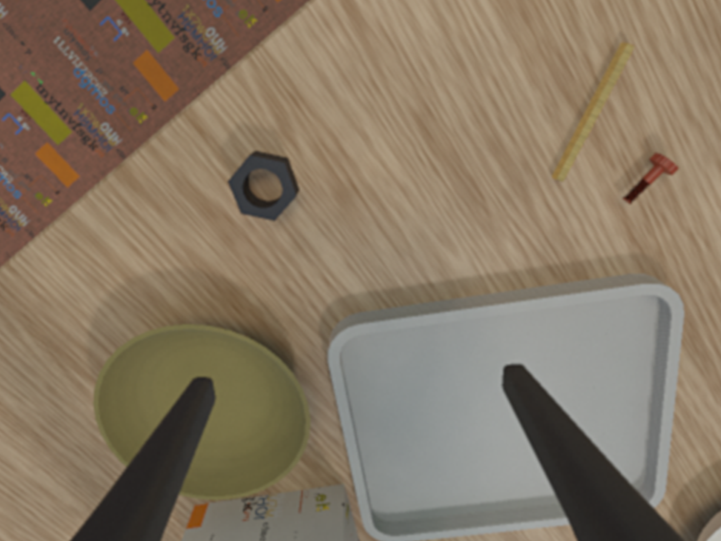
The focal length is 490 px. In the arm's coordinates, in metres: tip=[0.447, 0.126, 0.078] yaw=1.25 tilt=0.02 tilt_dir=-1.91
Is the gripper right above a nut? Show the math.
Nut: at (251, 199)
Spot straight below the gripper: (355, 216)
Error right in the image: about -0.057 m
Error up in the image: about 0.015 m
Image right, in the arm's axes = (cos(yaw), sin(yaw)) = (cos(1.25), sin(1.25)) = (0.315, 0.949)
Image up, in the arm's axes = (-sin(yaw), cos(yaw)) = (-0.949, 0.315)
Move = error right * image right + error up * image up = -0.057 * (0.315, 0.949) + 0.015 * (-0.949, 0.315) = (-0.032, -0.049) m
Goal = tip + move = (0.447, 0.126) + (-0.032, -0.049) = (0.415, 0.077) m
Distance to move = sqrt((-0.032)^2 + (-0.049)^2) = 0.059 m
Lined up (within 0.02 m)? 0.059 >= 0.02, so no
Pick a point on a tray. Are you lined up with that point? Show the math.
Tray: at (460, 414)
Spot straight below the gripper: (355, 216)
Error right in the image: about 0.065 m
Error up in the image: about -0.140 m
Image right, in the arm's axes = (cos(yaw), sin(yaw)) = (cos(1.25), sin(1.25)) = (0.315, 0.949)
Image up, in the arm's axes = (-sin(yaw), cos(yaw)) = (-0.949, 0.315)
Move = error right * image right + error up * image up = 0.065 * (0.315, 0.949) + (-0.140) * (-0.949, 0.315) = (0.153, 0.018) m
Goal = tip + move = (0.447, 0.126) + (0.153, 0.018) = (0.600, 0.144) m
Distance to move = sqrt(0.153^2 + 0.018^2) = 0.154 m
Lined up (within 0.02 m)? 0.154 >= 0.02, so no
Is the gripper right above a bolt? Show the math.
Bolt: at (651, 175)
Spot straight below the gripper: (355, 216)
Error right in the image: about 0.158 m
Error up in the image: about 0.020 m
Image right, in the arm's axes = (cos(yaw), sin(yaw)) = (cos(1.25), sin(1.25)) = (0.315, 0.949)
Image up, in the arm's axes = (-sin(yaw), cos(yaw)) = (-0.949, 0.315)
Move = error right * image right + error up * image up = 0.158 * (0.315, 0.949) + 0.020 * (-0.949, 0.315) = (0.031, 0.156) m
Goal = tip + move = (0.447, 0.126) + (0.031, 0.156) = (0.478, 0.282) m
Distance to move = sqrt(0.031^2 + 0.156^2) = 0.159 m
Lined up (within 0.02 m)? 0.159 >= 0.02, so no
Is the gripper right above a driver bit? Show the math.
Driver bit: at (594, 109)
Spot straight below the gripper: (355, 216)
Error right in the image: about 0.123 m
Error up in the image: about 0.054 m
Image right, in the arm's axes = (cos(yaw), sin(yaw)) = (cos(1.25), sin(1.25)) = (0.315, 0.949)
Image up, in the arm's axes = (-sin(yaw), cos(yaw)) = (-0.949, 0.315)
Move = error right * image right + error up * image up = 0.123 * (0.315, 0.949) + 0.054 * (-0.949, 0.315) = (-0.013, 0.134) m
Goal = tip + move = (0.447, 0.126) + (-0.013, 0.134) = (0.434, 0.260) m
Distance to move = sqrt((-0.013)^2 + 0.134^2) = 0.135 m
Lined up (within 0.02 m)? 0.135 >= 0.02, so no
